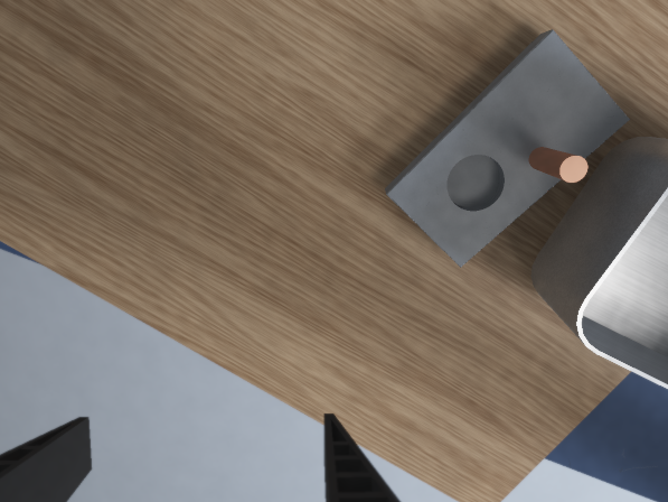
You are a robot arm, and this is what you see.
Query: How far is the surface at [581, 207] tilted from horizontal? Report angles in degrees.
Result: 90°
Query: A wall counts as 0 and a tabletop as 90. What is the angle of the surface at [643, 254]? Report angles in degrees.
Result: 90°
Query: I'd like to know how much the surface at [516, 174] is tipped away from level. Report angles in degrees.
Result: 0°
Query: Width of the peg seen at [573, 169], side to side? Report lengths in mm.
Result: 10 millimetres
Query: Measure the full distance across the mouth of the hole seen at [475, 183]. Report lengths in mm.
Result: 26 millimetres
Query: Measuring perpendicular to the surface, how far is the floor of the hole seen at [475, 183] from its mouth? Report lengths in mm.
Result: 8 millimetres
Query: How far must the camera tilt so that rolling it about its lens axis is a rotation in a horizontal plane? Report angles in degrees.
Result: 17°
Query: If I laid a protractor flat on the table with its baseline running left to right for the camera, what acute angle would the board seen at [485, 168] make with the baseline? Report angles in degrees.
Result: 46°
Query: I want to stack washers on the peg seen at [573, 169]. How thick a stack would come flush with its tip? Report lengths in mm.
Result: 37 millimetres
